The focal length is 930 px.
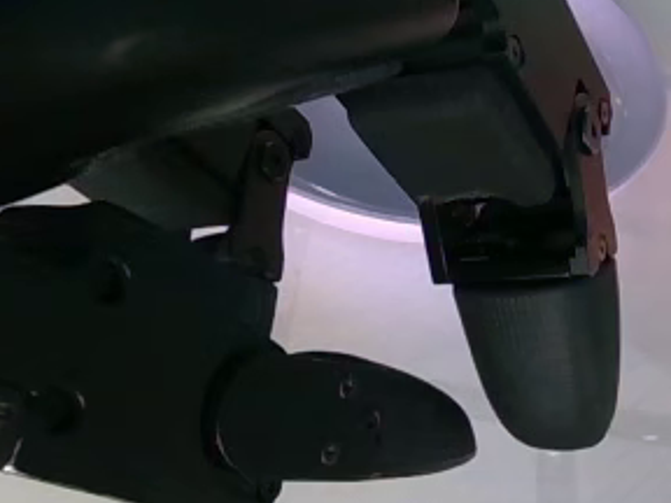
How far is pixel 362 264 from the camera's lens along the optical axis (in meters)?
0.31

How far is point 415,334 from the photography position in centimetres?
29.3

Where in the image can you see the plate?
(625, 94)

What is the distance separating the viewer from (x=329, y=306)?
296 millimetres

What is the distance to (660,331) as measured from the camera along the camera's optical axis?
0.31 m

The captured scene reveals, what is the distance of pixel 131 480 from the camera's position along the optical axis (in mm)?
105

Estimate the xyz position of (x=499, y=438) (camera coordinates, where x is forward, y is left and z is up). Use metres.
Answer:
(0.273, -0.049, -0.056)

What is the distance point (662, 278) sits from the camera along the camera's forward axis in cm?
32.6

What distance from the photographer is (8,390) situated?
96 mm

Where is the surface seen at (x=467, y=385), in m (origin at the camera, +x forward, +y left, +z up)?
(0.283, -0.041, -0.042)

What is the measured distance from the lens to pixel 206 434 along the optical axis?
113 mm

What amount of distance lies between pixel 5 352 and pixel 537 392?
0.08 m
